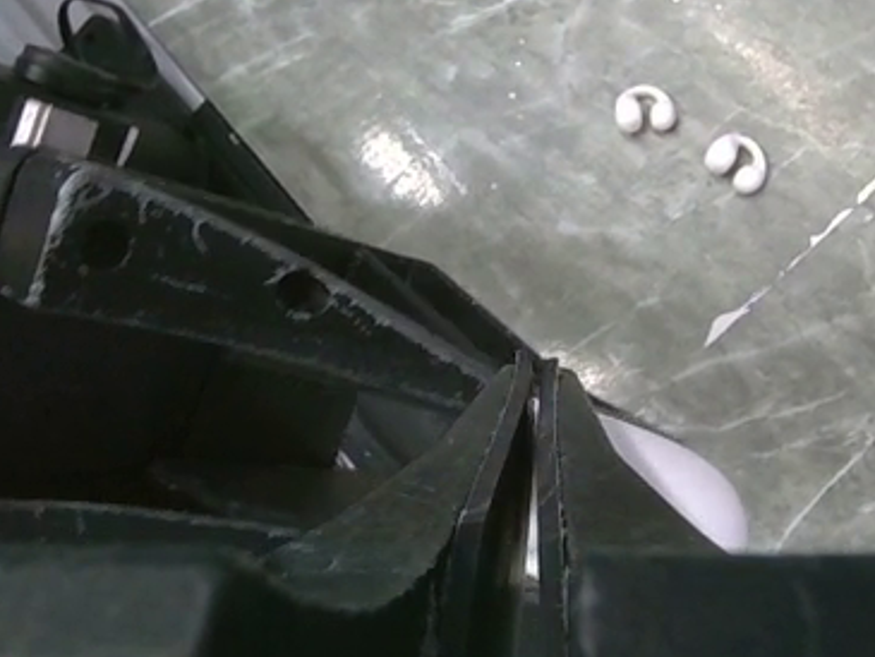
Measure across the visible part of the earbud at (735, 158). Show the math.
True size ≈ 2.8 cm
Opposite edges: (712, 142), (765, 180)
Size in pixels = √((765 − 712)² + (180 − 142)²) = 65 px
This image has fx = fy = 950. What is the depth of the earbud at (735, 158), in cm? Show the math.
Distance = focal length × true size ÷ size in pixels = 950 × 2.8 ÷ 65 = 40.9 cm
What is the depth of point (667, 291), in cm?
43.0
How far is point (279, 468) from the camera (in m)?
0.190
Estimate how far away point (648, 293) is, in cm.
43.3
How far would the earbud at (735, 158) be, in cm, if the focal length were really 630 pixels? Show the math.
Distance = focal length × true size ÷ size in pixels = 630 × 2.8 ÷ 65 = 27.1 cm
